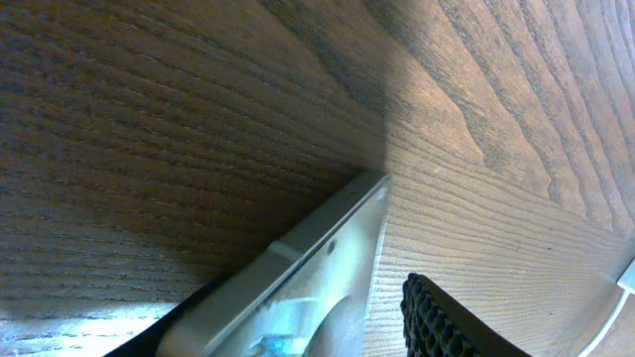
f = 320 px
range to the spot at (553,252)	247 mm.
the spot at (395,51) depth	91 mm.
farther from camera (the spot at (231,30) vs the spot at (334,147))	The spot at (334,147).
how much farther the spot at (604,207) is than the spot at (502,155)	123 mm.
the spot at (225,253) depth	90 mm.
